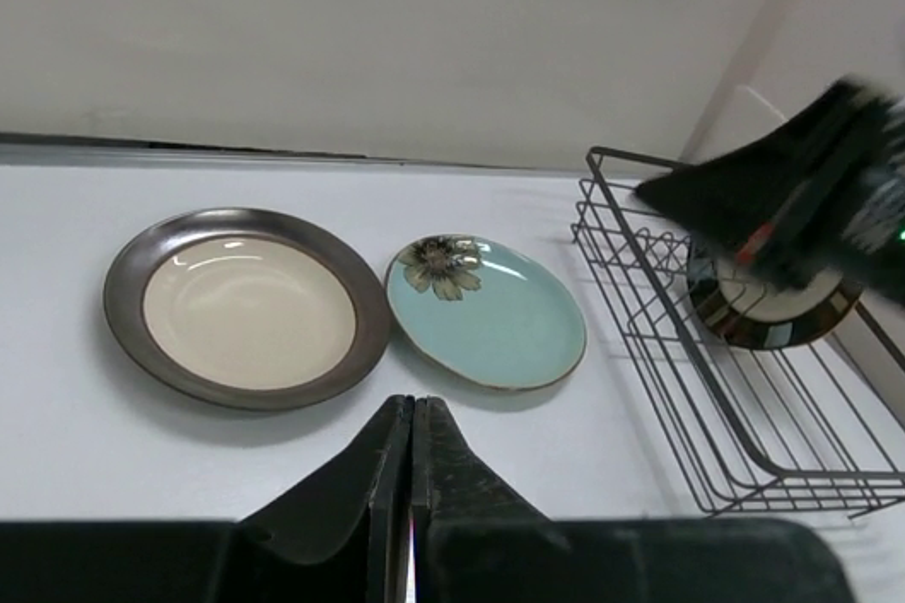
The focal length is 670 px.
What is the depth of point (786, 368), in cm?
75.3
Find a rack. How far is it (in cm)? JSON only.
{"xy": [772, 431], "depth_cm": 67.0}
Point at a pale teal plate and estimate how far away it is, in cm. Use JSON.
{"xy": [477, 306], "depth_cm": 64.5}
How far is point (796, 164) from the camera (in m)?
0.317
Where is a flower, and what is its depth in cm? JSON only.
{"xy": [439, 260], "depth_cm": 66.5}
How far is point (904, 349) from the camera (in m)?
0.775
